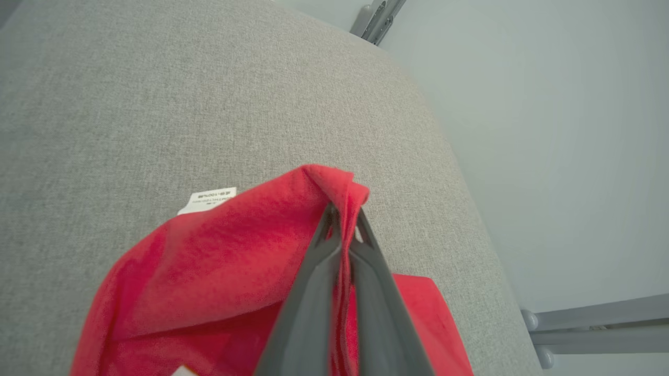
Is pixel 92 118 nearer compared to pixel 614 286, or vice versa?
pixel 92 118

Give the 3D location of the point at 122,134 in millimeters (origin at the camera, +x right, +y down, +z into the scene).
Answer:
(-144, -36, 172)

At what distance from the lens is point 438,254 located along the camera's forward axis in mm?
240

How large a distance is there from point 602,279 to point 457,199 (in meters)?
0.34

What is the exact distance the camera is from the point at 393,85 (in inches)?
14.36

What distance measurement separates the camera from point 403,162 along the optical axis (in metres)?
0.28

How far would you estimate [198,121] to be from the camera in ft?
0.65

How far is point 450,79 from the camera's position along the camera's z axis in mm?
687

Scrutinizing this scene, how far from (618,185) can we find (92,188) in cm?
65.2

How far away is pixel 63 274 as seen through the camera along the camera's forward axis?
0.13m

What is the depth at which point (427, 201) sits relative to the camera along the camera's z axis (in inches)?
10.62

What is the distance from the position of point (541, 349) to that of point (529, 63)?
1.866ft

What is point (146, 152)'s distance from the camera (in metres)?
0.17

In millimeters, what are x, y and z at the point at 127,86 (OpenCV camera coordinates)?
(-158, -77, 191)

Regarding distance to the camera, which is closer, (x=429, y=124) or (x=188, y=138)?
(x=188, y=138)

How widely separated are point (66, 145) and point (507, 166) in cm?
67.1

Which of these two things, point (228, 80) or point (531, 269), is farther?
point (531, 269)
